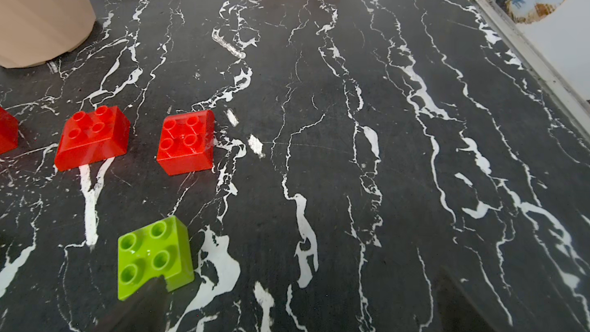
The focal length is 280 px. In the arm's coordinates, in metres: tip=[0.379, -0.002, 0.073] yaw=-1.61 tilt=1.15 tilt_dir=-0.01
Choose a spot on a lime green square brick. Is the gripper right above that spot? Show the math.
Lime green square brick: pixel (154, 252)
Where the gripper would land: (311, 320)
Error right in the picture ~ -0.081 m
Error up in the picture ~ 0.025 m
Picture right, in the arm's axes = (cos(yaw), sin(yaw)) = (cos(-1.61), sin(-1.61)) = (-0.039, -0.999)
Picture up, in the arm's axes = (-sin(yaw), cos(yaw)) = (0.999, -0.039)
Move = error right * picture right + error up * picture up = -0.081 * (-0.039, -0.999) + 0.025 * (0.999, -0.039) = (0.028, 0.080) m
Goal = tip + move = (0.379, -0.002) + (0.028, 0.080) = (0.407, 0.078) m
Distance to move = sqrt(0.028**2 + 0.080**2) = 0.085 m
Lined up (within 0.02 m)? 0.085 >= 0.02, so no
